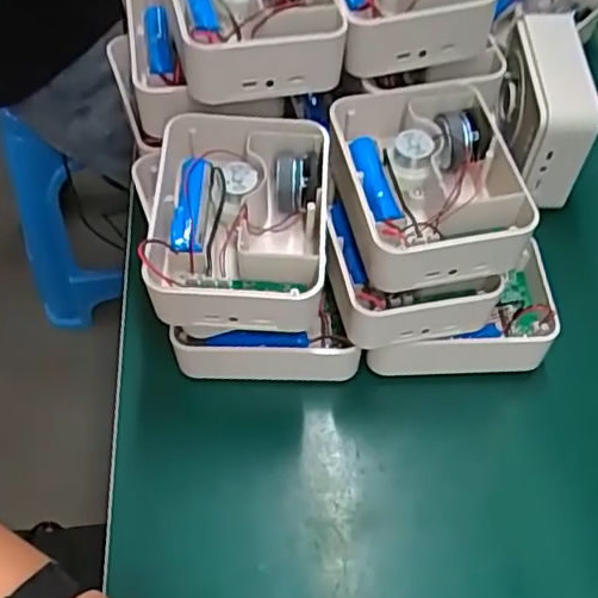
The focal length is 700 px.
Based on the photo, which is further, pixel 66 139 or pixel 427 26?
pixel 66 139

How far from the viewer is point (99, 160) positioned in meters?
1.02

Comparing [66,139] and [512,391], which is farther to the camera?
[66,139]

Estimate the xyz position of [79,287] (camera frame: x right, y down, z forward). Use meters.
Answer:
(-0.396, -0.016, 1.282)

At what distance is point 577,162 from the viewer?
534 mm

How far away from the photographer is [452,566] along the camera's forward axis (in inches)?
16.33

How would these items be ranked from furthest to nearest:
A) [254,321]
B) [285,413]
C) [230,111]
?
[285,413] > [230,111] > [254,321]

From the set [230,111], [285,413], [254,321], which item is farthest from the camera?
[285,413]

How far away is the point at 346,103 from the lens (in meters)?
0.46

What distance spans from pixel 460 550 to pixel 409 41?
32.2cm

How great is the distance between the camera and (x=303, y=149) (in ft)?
1.42

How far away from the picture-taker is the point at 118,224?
1.14 metres

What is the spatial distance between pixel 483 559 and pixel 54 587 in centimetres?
25.4

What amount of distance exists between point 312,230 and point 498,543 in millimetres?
230

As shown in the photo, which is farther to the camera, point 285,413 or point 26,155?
point 26,155

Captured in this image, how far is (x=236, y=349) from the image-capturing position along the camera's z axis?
450mm

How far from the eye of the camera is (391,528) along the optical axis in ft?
1.41

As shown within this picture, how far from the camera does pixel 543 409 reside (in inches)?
18.96

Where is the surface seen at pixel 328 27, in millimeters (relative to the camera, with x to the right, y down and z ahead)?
(18, -157, 433)

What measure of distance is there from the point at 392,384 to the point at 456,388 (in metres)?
0.05

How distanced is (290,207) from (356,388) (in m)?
0.14

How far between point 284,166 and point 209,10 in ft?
0.38

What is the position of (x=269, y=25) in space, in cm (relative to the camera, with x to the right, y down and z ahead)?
(-1.7, -15.8, 43.3)
